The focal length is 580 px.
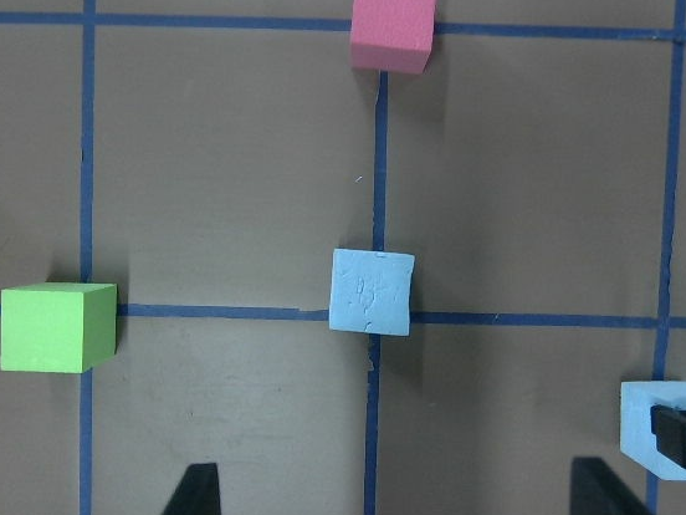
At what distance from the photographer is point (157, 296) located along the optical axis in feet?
1.565

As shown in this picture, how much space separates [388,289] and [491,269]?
0.108m

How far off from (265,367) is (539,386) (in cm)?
23.0

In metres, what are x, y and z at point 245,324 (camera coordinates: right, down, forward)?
(-0.081, 0.055, 0.478)

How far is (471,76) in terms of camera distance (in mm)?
468

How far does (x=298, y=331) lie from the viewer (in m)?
0.479

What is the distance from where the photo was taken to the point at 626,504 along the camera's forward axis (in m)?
0.118

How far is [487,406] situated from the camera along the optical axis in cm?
48.1

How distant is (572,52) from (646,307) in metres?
0.218

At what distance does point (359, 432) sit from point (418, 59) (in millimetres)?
302

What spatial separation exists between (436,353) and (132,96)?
32.6cm

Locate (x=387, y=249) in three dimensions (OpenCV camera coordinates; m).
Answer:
(0.036, -0.007, 0.475)

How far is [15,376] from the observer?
48.0 cm

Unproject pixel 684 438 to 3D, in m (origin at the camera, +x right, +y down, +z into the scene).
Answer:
(0.218, 0.116, 0.364)

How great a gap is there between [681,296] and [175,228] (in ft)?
1.386

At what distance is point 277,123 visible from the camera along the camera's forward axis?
470mm

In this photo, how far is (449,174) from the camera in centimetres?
47.2

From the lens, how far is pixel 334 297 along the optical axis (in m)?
0.418
